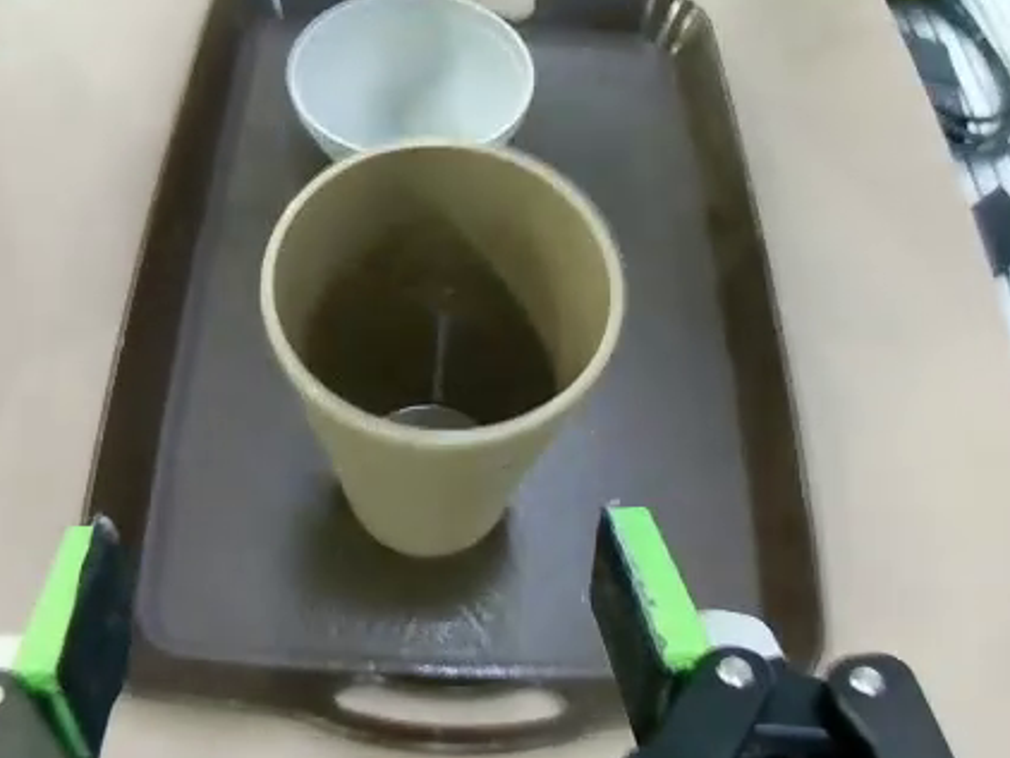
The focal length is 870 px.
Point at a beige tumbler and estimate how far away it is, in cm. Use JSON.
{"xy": [441, 276], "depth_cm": 27.7}
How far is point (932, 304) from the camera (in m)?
0.40
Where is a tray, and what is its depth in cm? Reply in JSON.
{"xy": [271, 606], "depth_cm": 31.7}
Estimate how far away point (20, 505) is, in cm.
33.4
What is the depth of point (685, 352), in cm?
38.2
